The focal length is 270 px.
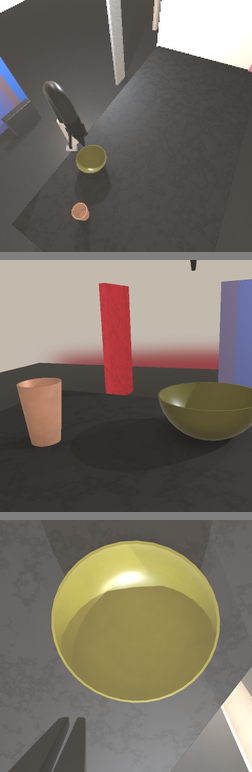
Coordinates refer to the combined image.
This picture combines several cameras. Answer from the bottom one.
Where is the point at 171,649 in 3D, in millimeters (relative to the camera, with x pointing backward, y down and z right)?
(-366, 4, 62)

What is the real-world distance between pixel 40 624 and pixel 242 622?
0.917ft

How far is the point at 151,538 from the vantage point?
0.335 metres

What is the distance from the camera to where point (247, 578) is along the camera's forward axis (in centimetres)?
34.2

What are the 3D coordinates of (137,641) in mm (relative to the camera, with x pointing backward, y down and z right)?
(-380, -7, 16)

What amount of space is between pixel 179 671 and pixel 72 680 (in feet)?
0.543

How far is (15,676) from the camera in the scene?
1.381 feet

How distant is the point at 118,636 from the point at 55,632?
0.097m

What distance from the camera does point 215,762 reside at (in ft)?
4.643

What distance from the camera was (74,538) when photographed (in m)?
0.343

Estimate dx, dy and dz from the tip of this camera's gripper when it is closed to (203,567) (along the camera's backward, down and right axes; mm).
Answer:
(-248, -126, 117)

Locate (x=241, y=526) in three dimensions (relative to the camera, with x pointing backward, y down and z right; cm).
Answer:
(-32.1, -14.5, 13.9)

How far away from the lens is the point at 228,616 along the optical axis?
36.1cm

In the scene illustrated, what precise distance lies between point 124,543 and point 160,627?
5.31 inches

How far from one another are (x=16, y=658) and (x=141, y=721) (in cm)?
21.3

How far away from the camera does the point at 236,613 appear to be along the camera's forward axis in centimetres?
35.9

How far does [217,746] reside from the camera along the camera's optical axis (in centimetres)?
137.9

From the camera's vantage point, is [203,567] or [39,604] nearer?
[203,567]

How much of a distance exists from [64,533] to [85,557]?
87 mm

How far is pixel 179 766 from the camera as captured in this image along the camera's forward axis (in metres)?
1.443

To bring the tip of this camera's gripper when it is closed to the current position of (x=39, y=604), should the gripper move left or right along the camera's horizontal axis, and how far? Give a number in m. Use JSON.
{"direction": "left", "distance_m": 0.100}
